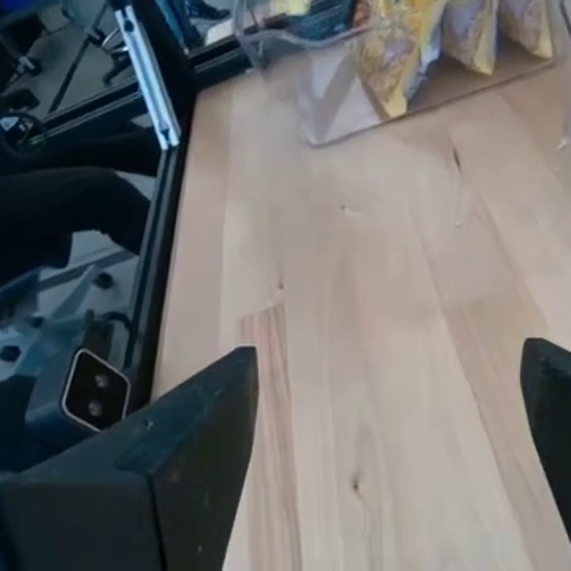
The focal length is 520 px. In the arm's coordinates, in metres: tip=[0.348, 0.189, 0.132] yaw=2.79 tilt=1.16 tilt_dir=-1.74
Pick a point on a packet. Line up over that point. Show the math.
Packet: pixel (468, 34)
Where the gripper would land: (493, 556)
Offset right in the picture ≈ 0.060 m (as if seen from straight overhead; perspective puts the point's pixel left of the landing spot)
Offset up in the picture ≈ 0.350 m
Picture right, in the arm's axes = (cos(yaw), sin(yaw)) = (cos(2.79), sin(2.79)) = (-0.939, 0.344)
Picture up, in the arm's axes = (-sin(yaw), cos(yaw)) = (-0.344, -0.939)
Move = offset right * picture right + offset up * picture up = 0.060 * (-0.939, 0.344) + 0.350 * (-0.344, -0.939) = (-0.177, -0.308) m
Goal = tip + move = (0.348, 0.189) + (-0.177, -0.308) = (0.171, -0.119) m
Length of the move = sqrt((-0.177)^2 + (-0.308)^2) = 0.355 m
Lined up to begin with (within 0.02 m)? 0.355 >= 0.02, so no
